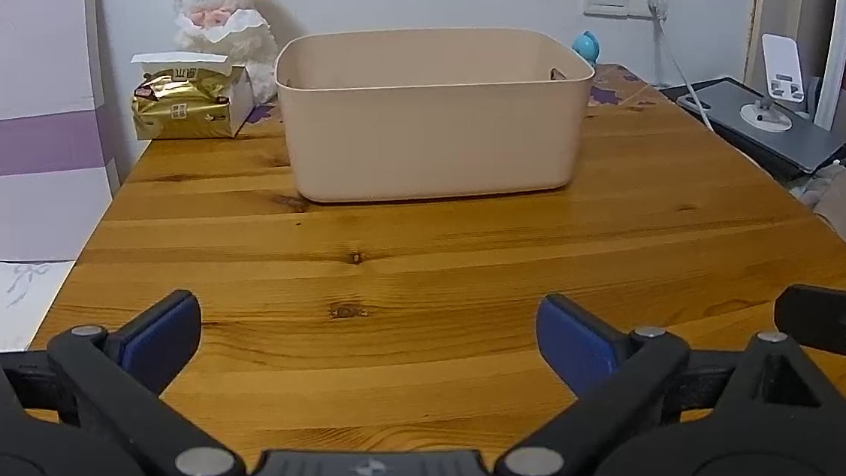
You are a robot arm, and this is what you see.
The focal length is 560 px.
1. Compared to 10 cm, is the large beige tub wider? True or false?
True
2. Could you estimate how far the large beige tub is from the camera?
47.2 cm
